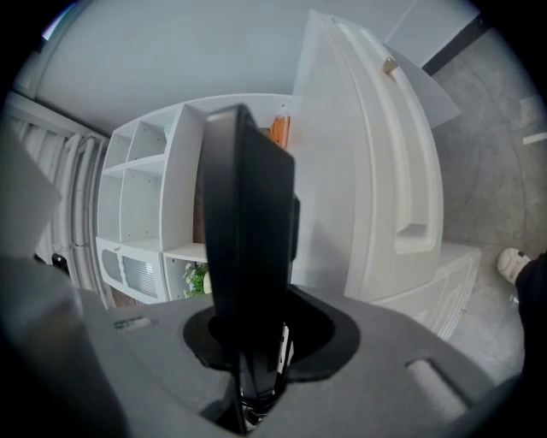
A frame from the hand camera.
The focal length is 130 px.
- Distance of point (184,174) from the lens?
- Roughly 558 millimeters from the viewpoint.
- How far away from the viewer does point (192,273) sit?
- I'd estimate 490 millimeters.
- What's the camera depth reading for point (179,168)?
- It's 509 millimeters away.
